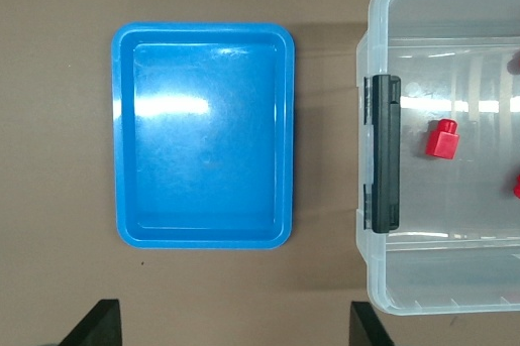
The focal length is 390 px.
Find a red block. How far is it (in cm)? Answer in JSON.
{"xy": [442, 140], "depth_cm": 57.3}
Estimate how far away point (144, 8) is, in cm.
58.2
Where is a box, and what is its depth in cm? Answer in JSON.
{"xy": [378, 264], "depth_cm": 45.5}
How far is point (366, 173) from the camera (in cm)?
46.3
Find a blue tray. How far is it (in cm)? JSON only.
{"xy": [125, 131], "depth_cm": 58.3}
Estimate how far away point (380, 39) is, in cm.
42.6
